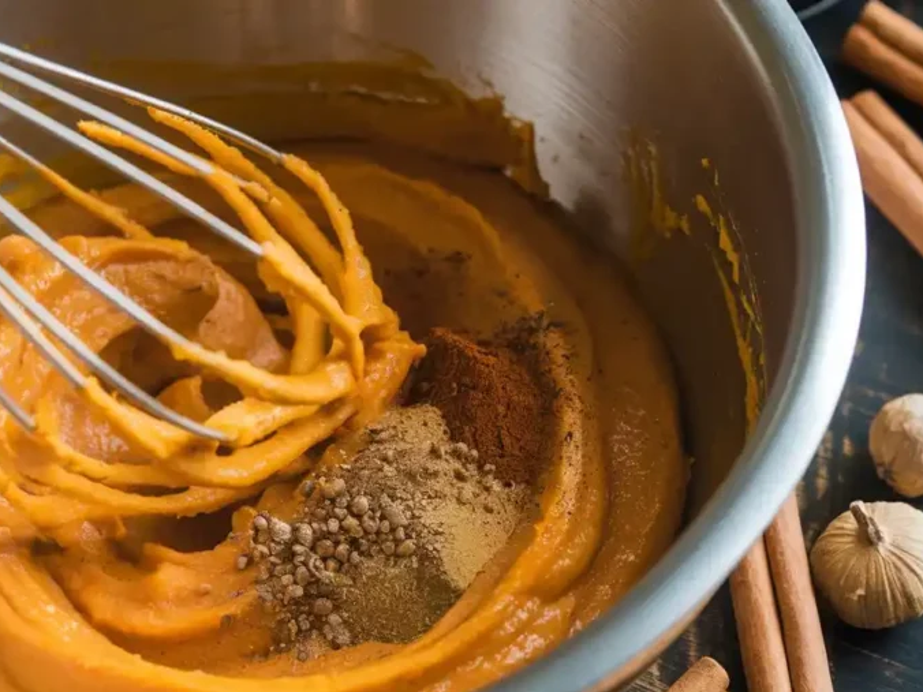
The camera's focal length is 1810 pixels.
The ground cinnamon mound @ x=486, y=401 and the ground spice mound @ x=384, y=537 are 31 millimetres apart.
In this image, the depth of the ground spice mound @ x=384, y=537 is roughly 310 millimetres.
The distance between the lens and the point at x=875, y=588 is 329 millimetres.
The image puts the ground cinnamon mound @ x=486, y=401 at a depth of 323 millimetres.
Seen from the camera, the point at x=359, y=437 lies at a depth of 328 millimetres.
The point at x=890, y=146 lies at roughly 397 millimetres from the camera.
